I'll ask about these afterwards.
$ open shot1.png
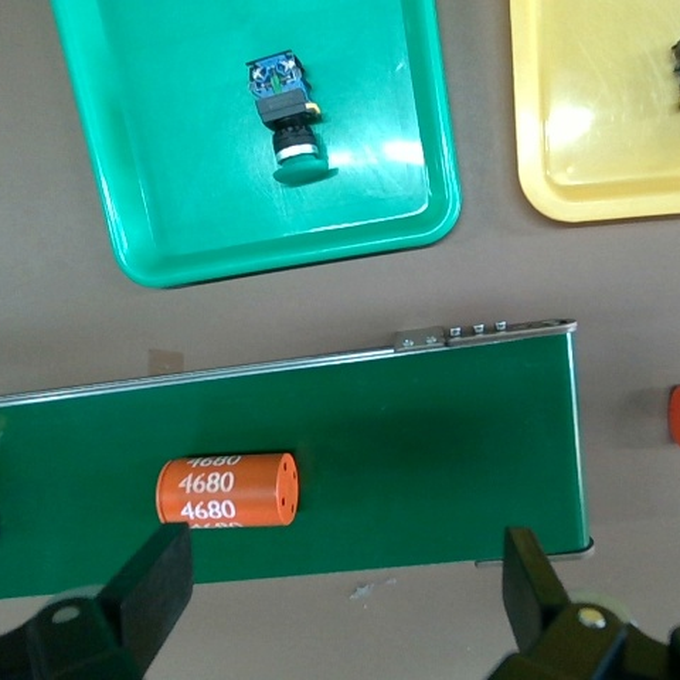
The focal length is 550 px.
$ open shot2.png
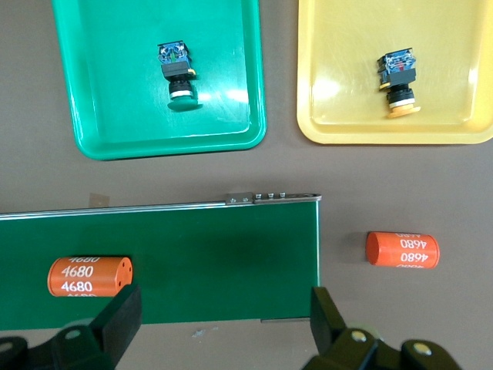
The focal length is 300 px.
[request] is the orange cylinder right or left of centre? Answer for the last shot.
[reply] left
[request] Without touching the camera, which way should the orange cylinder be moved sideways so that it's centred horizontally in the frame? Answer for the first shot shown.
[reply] right
